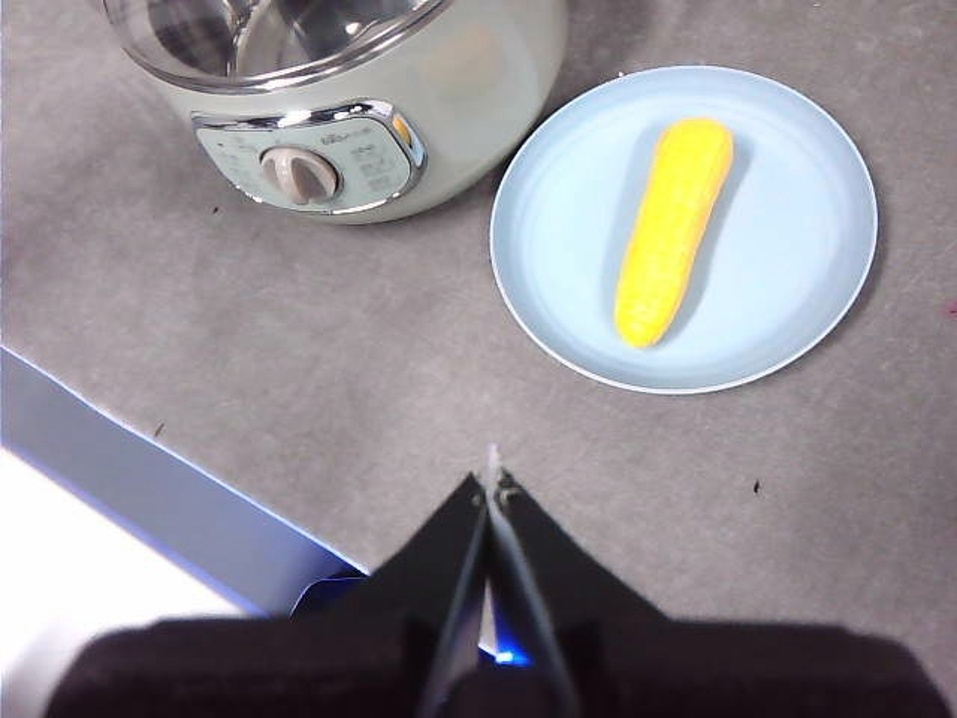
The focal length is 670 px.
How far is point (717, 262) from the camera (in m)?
0.374
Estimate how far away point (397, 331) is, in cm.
41.1
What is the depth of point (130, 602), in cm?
40.4
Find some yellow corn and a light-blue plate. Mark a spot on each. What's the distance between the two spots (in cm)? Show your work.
Yellow corn: at (696, 148), depth ≈ 36.1 cm
Light-blue plate: at (785, 253), depth ≈ 36.7 cm
Difference across the image ≈ 7.5 cm
Depth difference = 36.7 - 36.1 = 0.6 cm
Total distance = √(difference across the image² + depth difference²) = √(7.5² + 0.6²) = 7.5 cm
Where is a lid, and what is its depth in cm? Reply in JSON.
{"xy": [214, 45], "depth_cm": 39.9}
